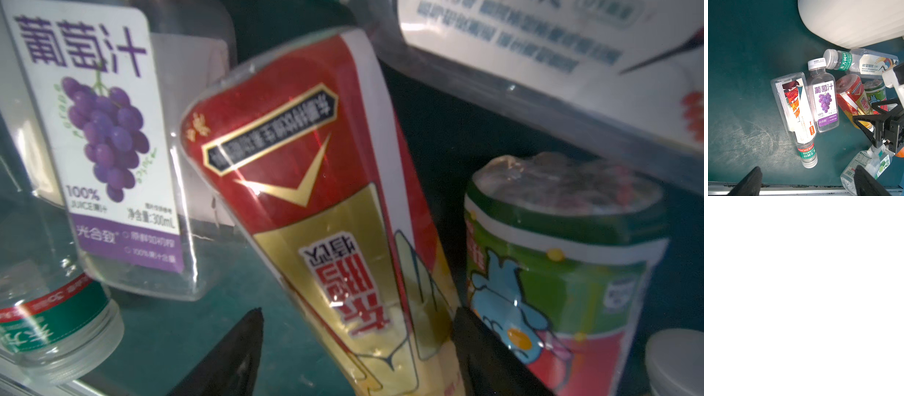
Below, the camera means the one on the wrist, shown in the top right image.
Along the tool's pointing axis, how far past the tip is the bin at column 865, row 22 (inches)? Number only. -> 6
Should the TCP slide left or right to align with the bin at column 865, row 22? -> right
